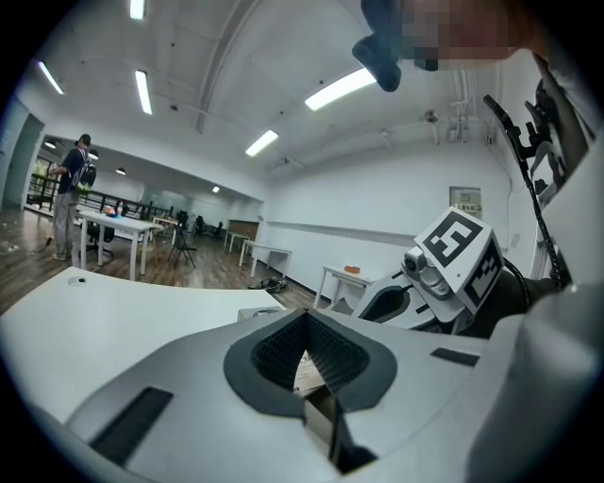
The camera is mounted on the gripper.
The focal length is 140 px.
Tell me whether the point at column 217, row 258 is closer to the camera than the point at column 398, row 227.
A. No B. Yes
A

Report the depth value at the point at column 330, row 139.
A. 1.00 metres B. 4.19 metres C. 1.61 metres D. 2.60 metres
D

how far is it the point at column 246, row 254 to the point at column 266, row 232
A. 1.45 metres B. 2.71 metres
A

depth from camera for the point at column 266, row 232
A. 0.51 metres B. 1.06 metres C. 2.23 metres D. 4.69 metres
D

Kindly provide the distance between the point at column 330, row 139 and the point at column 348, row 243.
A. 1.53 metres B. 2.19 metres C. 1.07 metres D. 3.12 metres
B

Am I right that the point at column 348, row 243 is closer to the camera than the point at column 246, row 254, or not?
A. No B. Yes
B

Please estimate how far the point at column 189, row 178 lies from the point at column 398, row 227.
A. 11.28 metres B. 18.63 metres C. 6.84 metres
C

